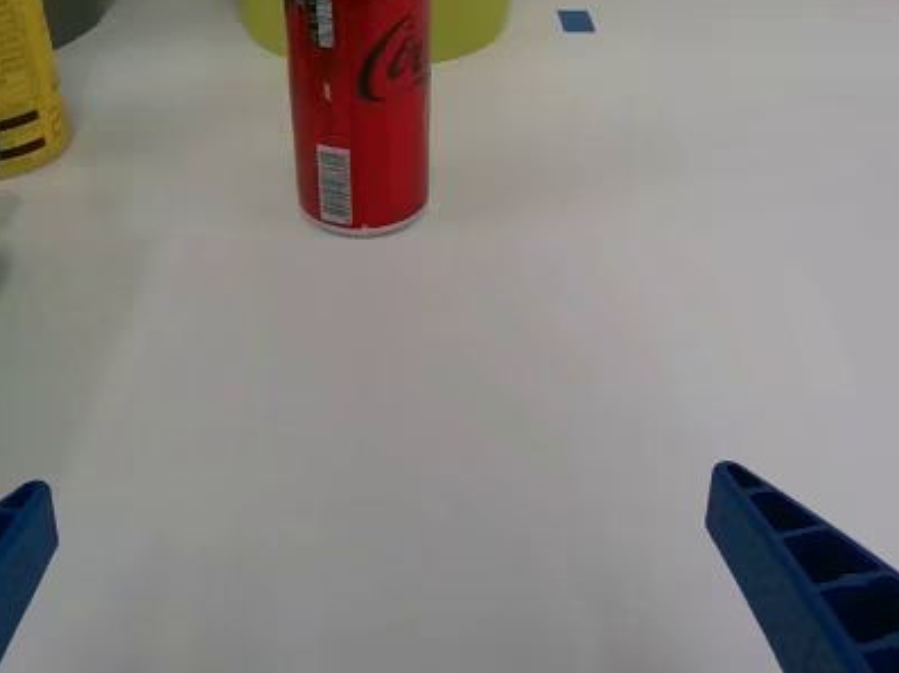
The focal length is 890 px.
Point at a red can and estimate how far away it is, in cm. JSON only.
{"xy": [358, 21], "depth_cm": 29.0}
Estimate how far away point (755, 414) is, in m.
0.264
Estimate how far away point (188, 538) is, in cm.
23.0
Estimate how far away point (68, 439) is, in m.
0.259
